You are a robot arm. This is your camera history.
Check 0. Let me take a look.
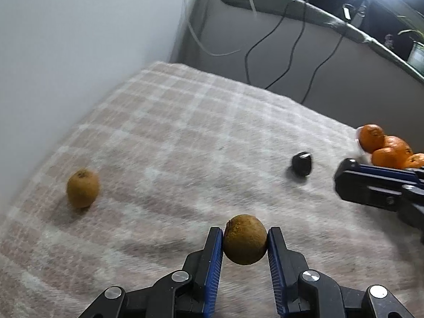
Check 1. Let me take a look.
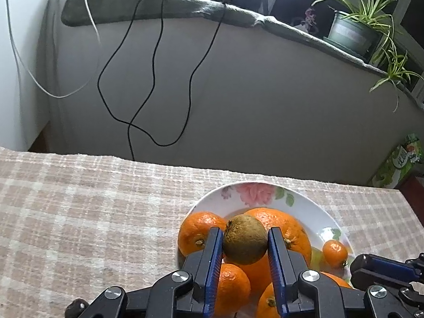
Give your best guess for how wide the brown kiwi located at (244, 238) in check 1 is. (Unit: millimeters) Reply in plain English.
The span of the brown kiwi located at (244, 238) in check 1 from edge to edge is 23mm.
